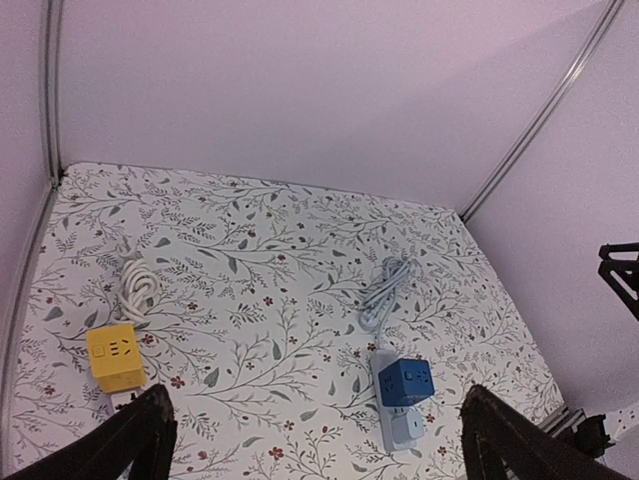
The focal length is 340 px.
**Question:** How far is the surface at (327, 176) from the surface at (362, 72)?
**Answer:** 27.7 cm

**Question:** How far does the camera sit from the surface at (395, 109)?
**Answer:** 72.4 cm

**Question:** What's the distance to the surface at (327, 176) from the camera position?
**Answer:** 82.9 cm

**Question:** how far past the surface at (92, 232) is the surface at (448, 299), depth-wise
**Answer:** 25.1 cm

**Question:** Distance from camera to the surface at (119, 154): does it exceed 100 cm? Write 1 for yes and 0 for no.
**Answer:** 0

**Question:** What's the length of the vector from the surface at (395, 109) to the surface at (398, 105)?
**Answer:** 1.2 cm

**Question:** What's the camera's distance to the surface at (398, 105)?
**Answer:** 71.8 cm

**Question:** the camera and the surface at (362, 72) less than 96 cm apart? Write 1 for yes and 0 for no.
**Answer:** 1

